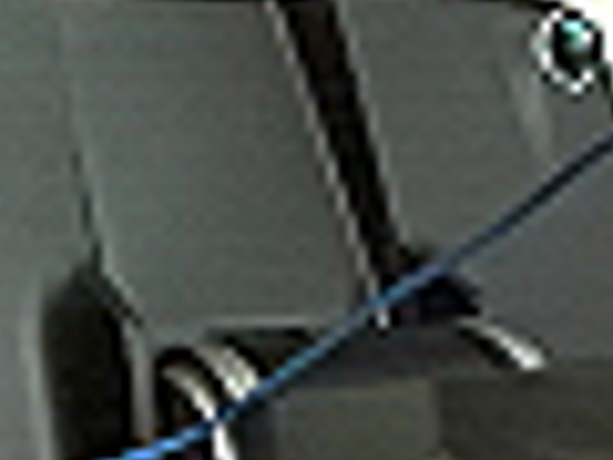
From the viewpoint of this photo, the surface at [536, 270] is 24.8 inches away.
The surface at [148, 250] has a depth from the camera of 20.4 inches.
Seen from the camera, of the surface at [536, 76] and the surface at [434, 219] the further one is the surface at [536, 76].
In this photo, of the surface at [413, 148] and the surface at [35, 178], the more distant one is the surface at [413, 148].
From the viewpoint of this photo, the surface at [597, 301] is 25.4 inches away.
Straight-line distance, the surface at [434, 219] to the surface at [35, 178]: 10.0 inches.
